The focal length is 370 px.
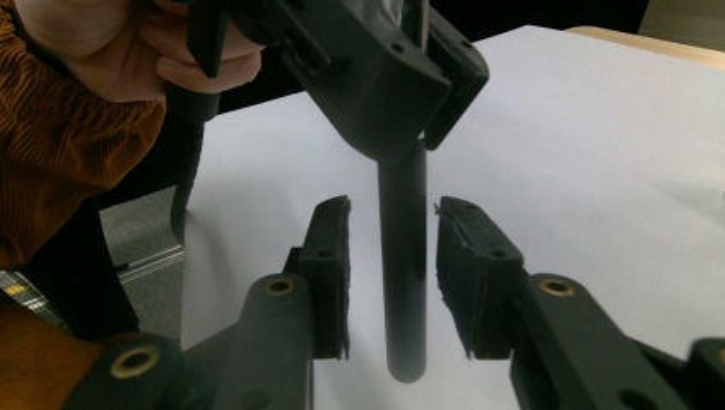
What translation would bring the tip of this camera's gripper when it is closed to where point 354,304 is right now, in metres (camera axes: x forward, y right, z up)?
(0.097, -0.013, -0.050)

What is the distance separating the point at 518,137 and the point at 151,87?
0.271 m

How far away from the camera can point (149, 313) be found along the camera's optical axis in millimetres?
1126

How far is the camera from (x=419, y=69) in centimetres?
6.8

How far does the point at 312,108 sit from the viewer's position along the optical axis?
43.1 centimetres

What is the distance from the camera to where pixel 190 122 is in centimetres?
18.1

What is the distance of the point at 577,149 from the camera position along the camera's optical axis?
0.287 m

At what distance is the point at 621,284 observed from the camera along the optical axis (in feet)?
0.627

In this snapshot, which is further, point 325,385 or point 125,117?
point 125,117

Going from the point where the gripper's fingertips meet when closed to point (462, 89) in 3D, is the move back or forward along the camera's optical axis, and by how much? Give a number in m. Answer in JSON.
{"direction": "back", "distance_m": 0.034}

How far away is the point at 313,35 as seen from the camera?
81 millimetres

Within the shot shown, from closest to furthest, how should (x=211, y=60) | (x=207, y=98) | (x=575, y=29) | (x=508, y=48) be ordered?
(x=211, y=60) → (x=207, y=98) → (x=508, y=48) → (x=575, y=29)

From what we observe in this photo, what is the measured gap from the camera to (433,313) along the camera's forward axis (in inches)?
7.74

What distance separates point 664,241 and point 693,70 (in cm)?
25.3

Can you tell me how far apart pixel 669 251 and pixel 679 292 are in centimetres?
2.8

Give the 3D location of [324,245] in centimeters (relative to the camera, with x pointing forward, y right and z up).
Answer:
(7.8, -0.8, -0.9)

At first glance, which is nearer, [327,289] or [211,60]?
[327,289]

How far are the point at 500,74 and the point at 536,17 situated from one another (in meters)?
0.688

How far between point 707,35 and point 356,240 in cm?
156.1

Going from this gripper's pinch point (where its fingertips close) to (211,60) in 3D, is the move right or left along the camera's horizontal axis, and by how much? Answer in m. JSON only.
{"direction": "left", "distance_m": 0.058}

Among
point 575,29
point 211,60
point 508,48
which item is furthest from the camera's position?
point 575,29

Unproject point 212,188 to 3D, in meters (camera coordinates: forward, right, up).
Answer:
(0.330, -0.133, 0.014)

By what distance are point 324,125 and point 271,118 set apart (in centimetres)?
7.6

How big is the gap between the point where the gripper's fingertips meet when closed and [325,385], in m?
0.105

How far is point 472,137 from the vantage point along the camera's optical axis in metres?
0.326

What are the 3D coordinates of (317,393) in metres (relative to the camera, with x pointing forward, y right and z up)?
(0.175, -0.021, -0.090)
